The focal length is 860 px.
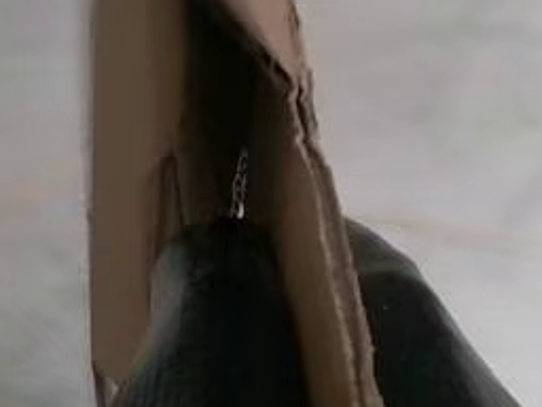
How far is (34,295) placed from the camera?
677 mm

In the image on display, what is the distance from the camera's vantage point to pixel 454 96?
2.259 ft

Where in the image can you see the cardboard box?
(191,20)

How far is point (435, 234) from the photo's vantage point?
2.215 feet

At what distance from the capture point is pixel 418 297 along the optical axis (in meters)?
0.075
